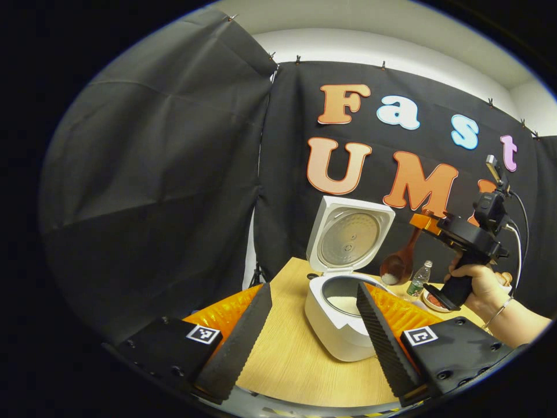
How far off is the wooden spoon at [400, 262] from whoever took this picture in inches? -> 13.1
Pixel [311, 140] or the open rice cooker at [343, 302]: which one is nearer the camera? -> open rice cooker at [343, 302]
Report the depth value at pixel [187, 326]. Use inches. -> 2.8
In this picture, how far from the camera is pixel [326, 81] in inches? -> 32.7
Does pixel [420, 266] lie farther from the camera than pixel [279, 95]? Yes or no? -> No
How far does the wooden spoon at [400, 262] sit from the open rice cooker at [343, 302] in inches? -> 10.1
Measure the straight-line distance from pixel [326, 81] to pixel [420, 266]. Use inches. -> 52.0
